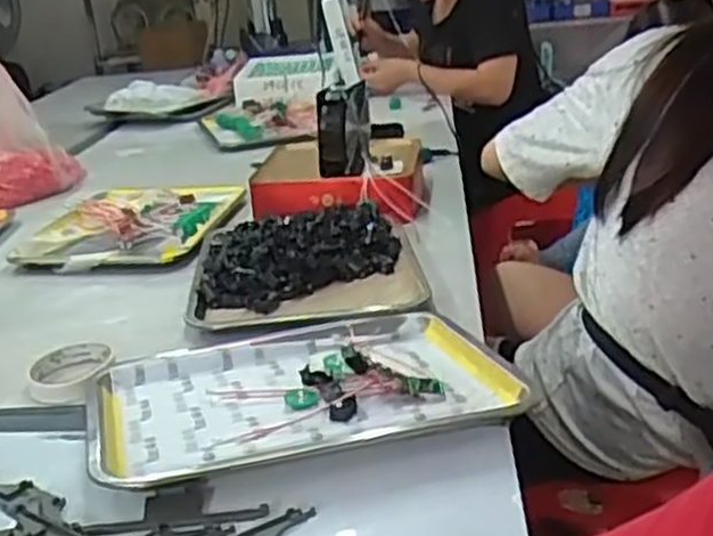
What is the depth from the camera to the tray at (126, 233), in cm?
127.5
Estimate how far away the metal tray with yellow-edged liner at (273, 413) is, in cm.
75.7
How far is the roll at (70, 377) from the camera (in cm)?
85.4
